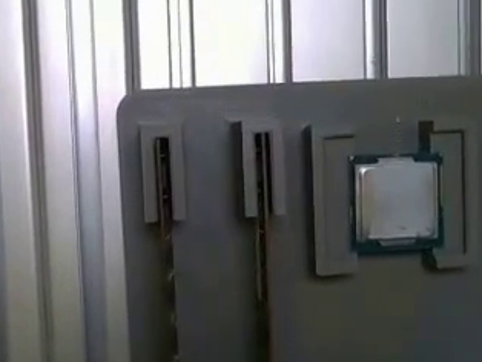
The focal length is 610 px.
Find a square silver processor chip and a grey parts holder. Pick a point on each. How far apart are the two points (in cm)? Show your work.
Square silver processor chip: pixel (395, 189), depth ~ 22.7 cm
Grey parts holder: pixel (402, 342), depth ~ 24.2 cm
Gap across the image ~ 6.2 cm
Depth gap = 24.2 - 22.7 = 1.5 cm
Distance = sqrt(gap across the image**2 + depth gap**2) = sqrt(6.2**2 + 1.5**2) = 6.4 cm
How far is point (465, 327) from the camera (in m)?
0.243
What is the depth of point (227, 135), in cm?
23.2
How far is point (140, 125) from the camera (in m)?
0.212
